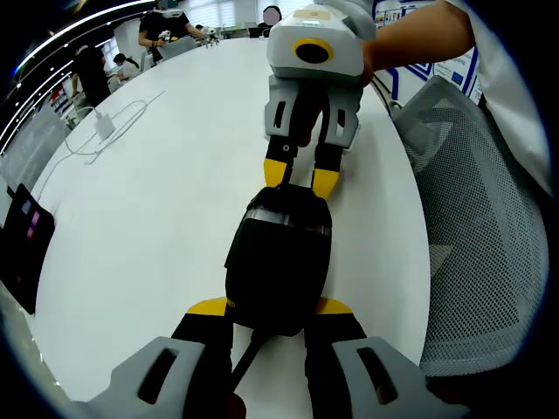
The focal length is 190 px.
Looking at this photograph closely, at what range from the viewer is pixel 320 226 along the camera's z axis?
2.91 inches

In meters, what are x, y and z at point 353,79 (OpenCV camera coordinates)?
(0.063, -0.105, 0.110)

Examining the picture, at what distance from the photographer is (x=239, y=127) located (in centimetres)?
25.6

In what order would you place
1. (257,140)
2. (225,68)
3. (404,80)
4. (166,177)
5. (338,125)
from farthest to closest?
(404,80) > (225,68) > (257,140) > (166,177) > (338,125)

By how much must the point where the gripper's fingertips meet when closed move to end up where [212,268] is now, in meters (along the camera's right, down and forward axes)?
(-0.058, -0.008, 0.038)

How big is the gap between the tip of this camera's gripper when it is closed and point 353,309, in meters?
0.074

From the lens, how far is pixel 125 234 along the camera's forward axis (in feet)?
0.541

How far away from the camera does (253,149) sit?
0.751ft

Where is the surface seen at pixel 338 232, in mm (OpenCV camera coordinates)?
(63, 20, 173)

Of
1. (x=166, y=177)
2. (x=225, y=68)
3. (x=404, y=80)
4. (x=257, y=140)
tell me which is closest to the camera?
(x=166, y=177)

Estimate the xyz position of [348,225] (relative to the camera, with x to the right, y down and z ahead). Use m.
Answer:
(0.074, 0.014, 0.176)

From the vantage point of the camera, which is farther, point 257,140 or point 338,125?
point 257,140

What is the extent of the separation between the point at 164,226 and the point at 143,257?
0.042 metres

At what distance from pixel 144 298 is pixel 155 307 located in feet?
0.053

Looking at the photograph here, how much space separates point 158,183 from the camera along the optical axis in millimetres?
201

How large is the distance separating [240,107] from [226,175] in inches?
6.58

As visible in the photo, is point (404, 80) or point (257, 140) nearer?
point (257, 140)

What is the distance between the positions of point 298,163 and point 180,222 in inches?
5.91

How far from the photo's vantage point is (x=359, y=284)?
147 mm

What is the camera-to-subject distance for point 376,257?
6.26 inches

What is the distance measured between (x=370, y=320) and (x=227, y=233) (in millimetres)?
159

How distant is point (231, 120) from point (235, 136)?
5.0 centimetres

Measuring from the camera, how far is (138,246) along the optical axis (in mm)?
159

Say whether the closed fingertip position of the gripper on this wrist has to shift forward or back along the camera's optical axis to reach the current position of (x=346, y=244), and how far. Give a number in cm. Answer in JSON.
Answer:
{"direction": "forward", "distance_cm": 5.1}

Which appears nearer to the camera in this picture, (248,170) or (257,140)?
(248,170)

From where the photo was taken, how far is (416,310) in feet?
0.421

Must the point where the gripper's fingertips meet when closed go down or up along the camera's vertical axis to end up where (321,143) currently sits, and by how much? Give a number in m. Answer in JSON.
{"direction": "up", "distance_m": 0.117}
